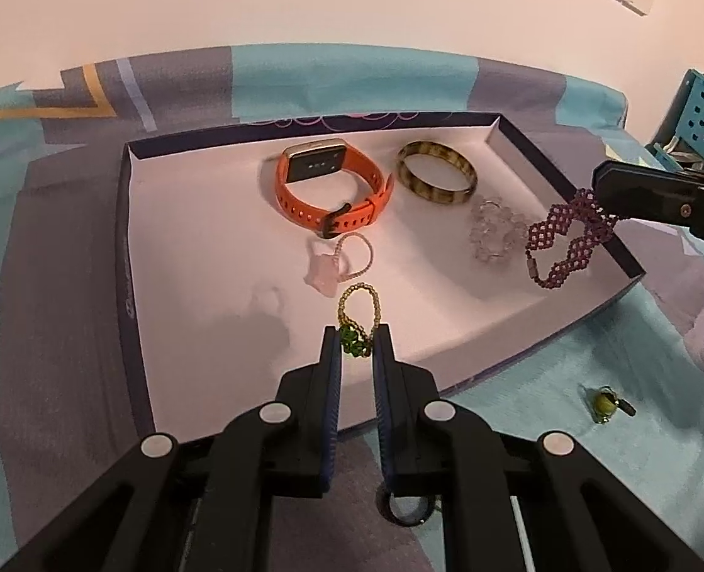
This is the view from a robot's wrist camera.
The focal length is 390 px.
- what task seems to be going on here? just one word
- sorting
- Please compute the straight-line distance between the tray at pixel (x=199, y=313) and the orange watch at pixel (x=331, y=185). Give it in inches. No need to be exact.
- About 5 inches
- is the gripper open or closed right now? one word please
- closed
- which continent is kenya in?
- kenya is in africa.
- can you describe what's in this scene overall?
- a shallow box with a white inside and dark edges sits on a patterned blue and grey cloth. it has an orange-strapped watch, a patterned bangle and some beaded jewelry in it. black gripper fingers reach in from the bottom, and a few more small items lie on the cloth outside the box.
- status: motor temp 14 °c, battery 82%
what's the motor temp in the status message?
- 14 °c
